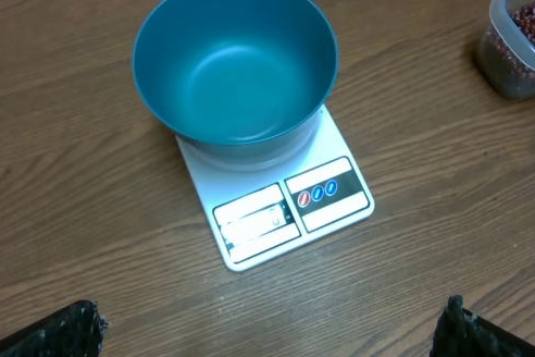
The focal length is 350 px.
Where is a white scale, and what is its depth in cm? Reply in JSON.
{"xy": [285, 199], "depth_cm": 33.1}
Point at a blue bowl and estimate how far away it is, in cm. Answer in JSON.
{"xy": [236, 64], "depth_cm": 35.0}
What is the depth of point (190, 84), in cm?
34.0
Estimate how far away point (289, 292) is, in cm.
32.4
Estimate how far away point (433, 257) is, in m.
0.34
